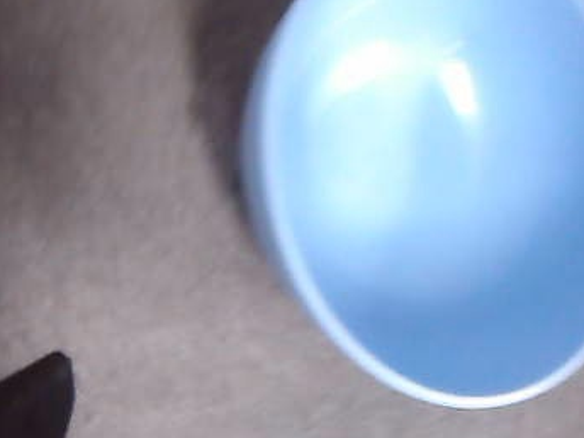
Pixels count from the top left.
[request] Looking at this photo, what's the depth of the surface at (124, 24) in inches? Digits only.
[reply] 8.9
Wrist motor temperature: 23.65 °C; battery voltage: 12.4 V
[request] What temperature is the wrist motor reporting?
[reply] 23.65 °C
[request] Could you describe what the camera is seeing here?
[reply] A glossy light blue bowl sits on a grayish-brown surface, partly cut off by the edge of the picture. A dark, pointed piece, probably part of the gripper, pokes in at the lower left. The view is a bit blurry.
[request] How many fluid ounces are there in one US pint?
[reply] One US pint is 16 US fluid ounces.
[request] Can you tell if the surface at (87, 381) is closer to the camera than the bowl at (459, 158)? Yes or no?
[reply] yes
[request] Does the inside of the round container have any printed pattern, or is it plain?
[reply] Plain, with shiny highlights
[request] Work out which of the surface at (157, 182) and the surface at (471, 168) is closer to the camera.
[reply] surface at (157, 182)
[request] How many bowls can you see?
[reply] There is one bowl in view.
